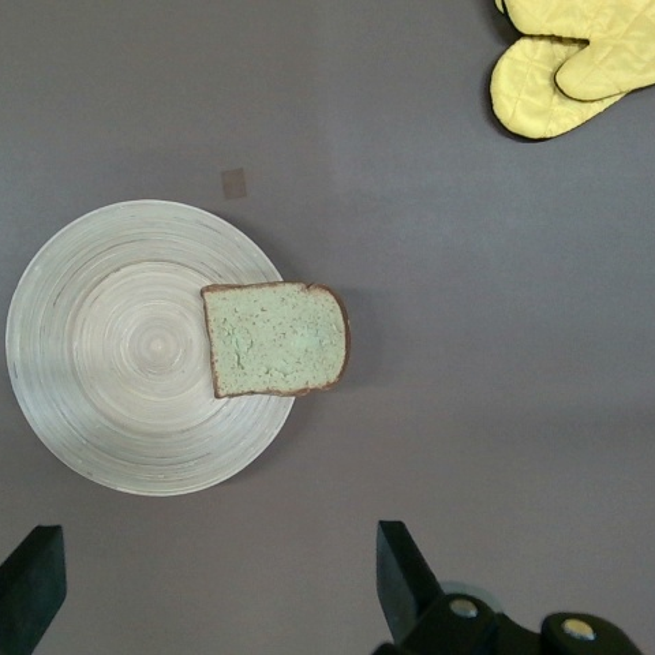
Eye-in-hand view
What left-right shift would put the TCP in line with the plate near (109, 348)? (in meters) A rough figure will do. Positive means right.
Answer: -0.15
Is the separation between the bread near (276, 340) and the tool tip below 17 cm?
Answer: No.
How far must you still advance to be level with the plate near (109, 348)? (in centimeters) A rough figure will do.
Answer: 40
